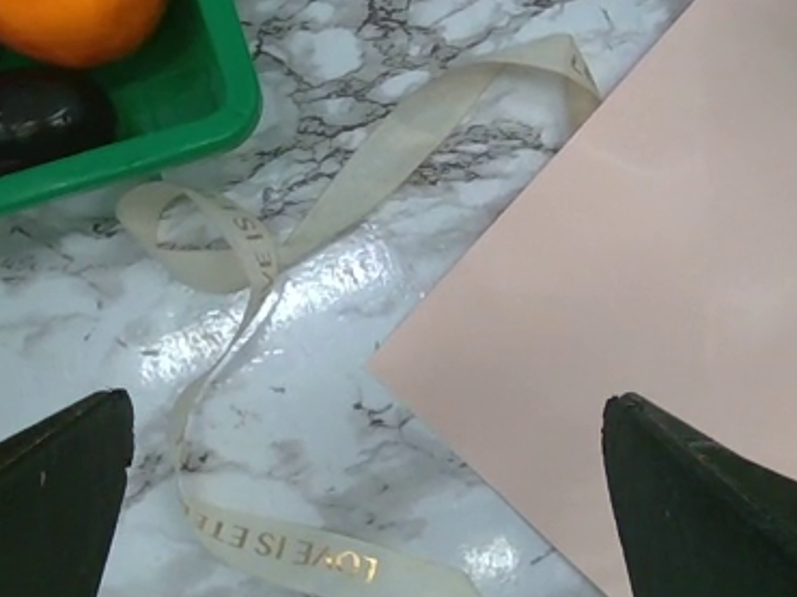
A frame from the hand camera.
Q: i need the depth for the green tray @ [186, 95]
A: ~34.2 centimeters
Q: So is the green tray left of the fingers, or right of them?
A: left
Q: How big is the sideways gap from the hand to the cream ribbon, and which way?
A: left by 1.6 centimeters
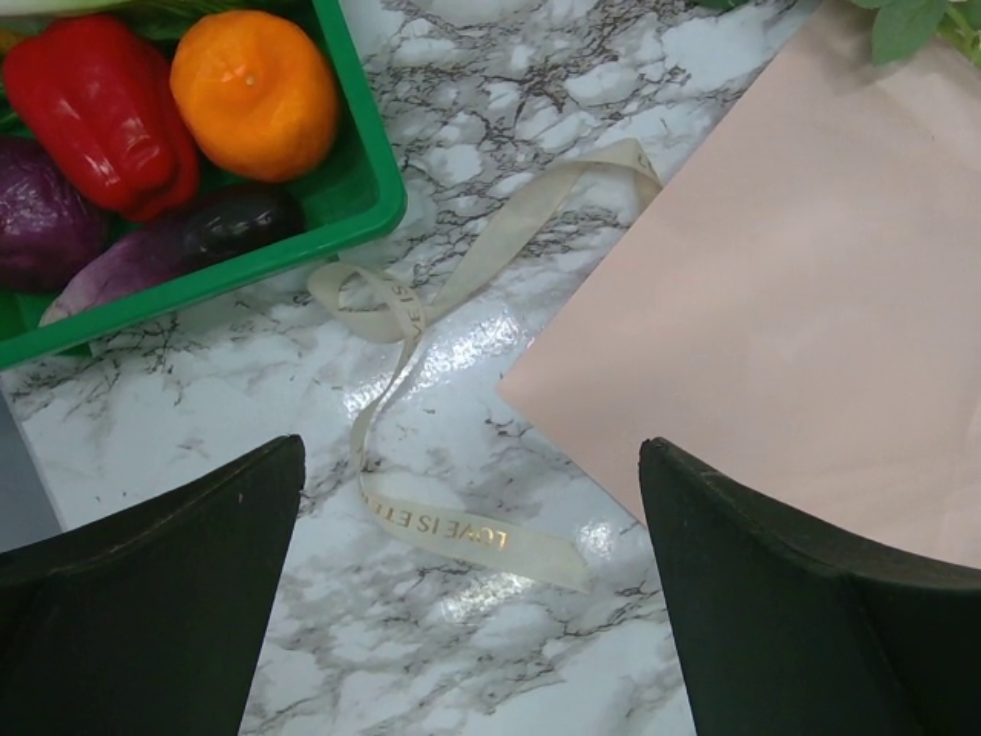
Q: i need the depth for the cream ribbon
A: ~33.2 centimeters
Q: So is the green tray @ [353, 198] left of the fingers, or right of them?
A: left
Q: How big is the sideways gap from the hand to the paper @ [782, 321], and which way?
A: right by 16.5 centimeters
